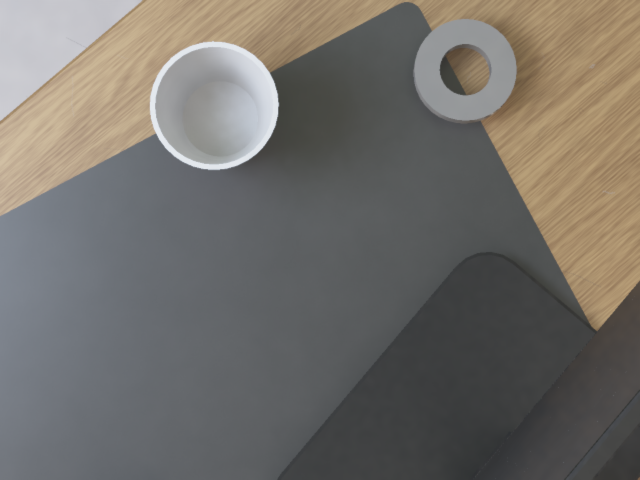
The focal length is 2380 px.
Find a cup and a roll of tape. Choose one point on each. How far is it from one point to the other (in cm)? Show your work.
Cup: pixel (214, 105), depth ~ 148.5 cm
Roll of tape: pixel (483, 45), depth ~ 147.1 cm
Offset across the image ~ 17.1 cm
Depth offset = 148.5 - 147.1 = 1.4 cm
Straight-line distance = sqrt(offset across the image**2 + depth offset**2) = sqrt(17.1**2 + 1.4**2) = 17.2 cm
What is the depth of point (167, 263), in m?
1.49
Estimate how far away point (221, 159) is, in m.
1.45
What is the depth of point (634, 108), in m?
1.49
